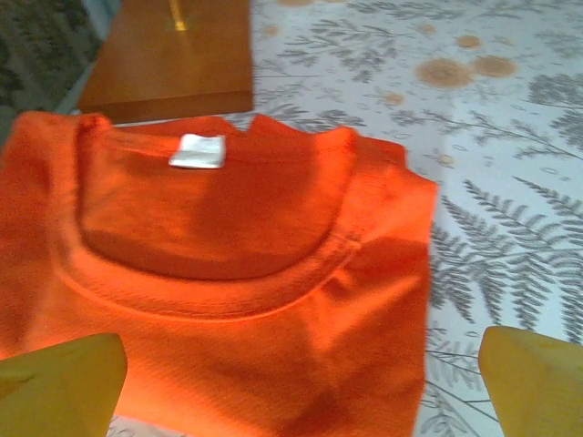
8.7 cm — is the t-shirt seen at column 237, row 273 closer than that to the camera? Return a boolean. False
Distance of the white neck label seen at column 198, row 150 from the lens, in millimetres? 171 mm.
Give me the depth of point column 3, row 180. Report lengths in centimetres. 18.6 cm.
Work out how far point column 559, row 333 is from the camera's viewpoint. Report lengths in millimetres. 152 mm.
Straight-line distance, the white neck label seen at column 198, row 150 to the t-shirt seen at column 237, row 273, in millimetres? 68 mm.
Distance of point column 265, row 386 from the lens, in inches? 4.9 in.
